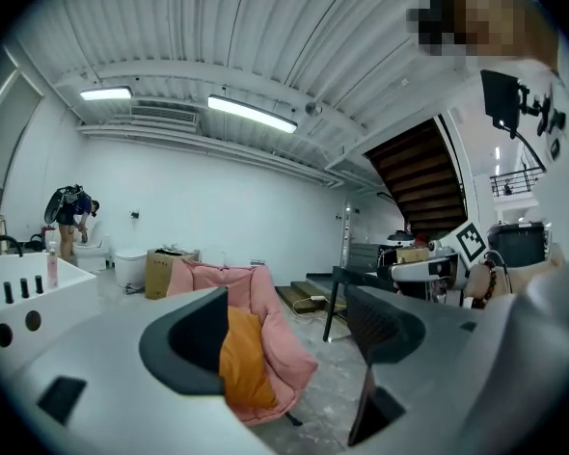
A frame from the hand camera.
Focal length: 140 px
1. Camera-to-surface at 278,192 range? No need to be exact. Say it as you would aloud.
Two hundred ninety-nine centimetres.
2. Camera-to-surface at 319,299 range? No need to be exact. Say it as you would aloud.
Two hundred twelve centimetres.
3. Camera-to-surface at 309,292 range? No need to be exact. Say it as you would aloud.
Two hundred thirty-eight centimetres.
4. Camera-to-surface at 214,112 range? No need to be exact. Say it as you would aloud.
One hundred seventy-nine centimetres.
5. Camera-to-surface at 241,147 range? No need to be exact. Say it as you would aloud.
Two hundred twenty-eight centimetres.
